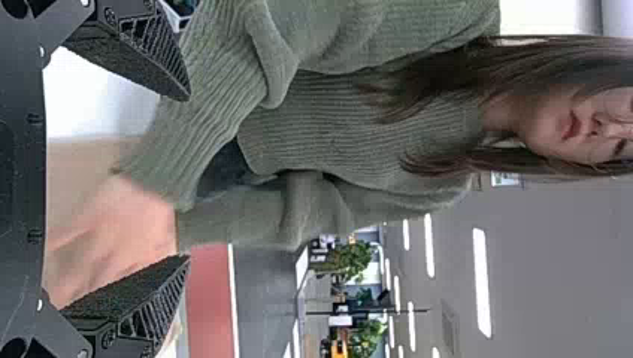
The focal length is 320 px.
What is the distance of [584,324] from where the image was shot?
222.0 centimetres

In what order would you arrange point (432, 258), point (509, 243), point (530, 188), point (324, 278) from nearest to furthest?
point (530, 188) < point (509, 243) < point (432, 258) < point (324, 278)

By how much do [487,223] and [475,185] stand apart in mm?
475

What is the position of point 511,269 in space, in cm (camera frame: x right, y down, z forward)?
(192.6, 90.8, 317.3)

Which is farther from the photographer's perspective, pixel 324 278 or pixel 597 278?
pixel 324 278

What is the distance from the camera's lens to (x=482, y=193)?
3.74 meters

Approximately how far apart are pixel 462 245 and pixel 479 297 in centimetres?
85.3

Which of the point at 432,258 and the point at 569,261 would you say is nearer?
the point at 569,261

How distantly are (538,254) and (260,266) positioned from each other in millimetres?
2946

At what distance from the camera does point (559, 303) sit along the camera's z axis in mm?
2470

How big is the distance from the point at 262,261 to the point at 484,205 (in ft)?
9.14

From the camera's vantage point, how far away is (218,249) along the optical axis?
9.126ft

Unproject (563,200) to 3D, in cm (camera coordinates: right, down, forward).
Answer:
(181.1, 16.9, 234.8)

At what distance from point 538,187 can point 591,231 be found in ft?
2.03

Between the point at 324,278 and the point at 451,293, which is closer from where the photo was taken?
the point at 451,293

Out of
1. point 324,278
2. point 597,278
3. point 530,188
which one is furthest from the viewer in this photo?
point 324,278

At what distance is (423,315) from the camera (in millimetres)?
6911

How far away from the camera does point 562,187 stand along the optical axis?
2363mm

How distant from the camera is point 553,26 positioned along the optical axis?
1.93 metres

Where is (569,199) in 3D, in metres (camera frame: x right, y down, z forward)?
(1.808, 0.154, 2.288)

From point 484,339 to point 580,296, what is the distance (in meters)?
2.04

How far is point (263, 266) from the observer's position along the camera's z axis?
4215 mm

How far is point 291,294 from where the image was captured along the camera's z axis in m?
5.98
